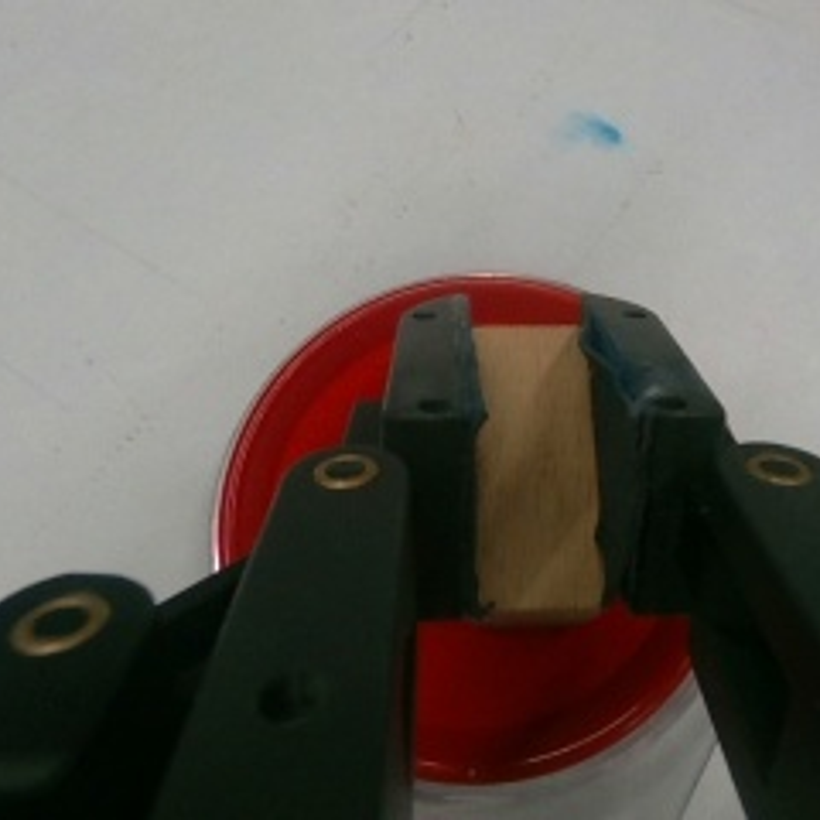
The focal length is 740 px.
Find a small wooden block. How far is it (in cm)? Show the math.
Position in the image: (538, 469)
Opposite edges: (539, 326), (539, 623)
Size in pixels = 623 - 326 = 297 px
Real size ≈ 3.8 cm
Depth = focal length × real size / size in pixels = 740 × 3.8 / 297 = 9.5 cm
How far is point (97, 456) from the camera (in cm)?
13.1
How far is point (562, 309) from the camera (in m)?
0.11
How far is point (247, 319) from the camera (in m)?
0.14
